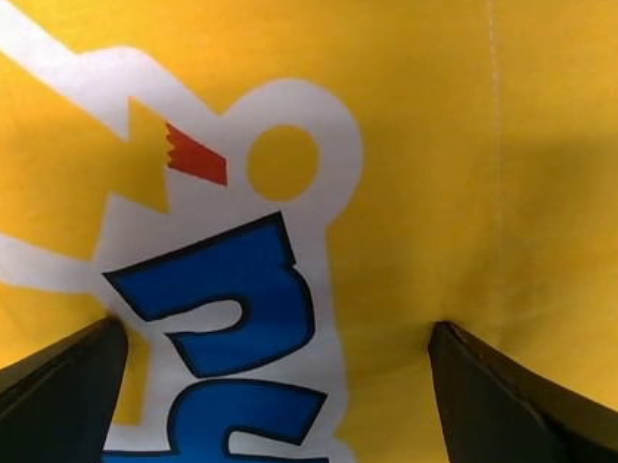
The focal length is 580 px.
Tell me the distance between the camera and the point at (456, 329).
13.7 cm
Give the 3D distance separating the point at (155, 244) and the point at (457, 450).
8.3 cm
Calculate the distance from the point at (456, 329) to the point at (21, 161).
10.7 cm
Say how far the point at (219, 387) is from the point at (329, 431).
3.5 cm
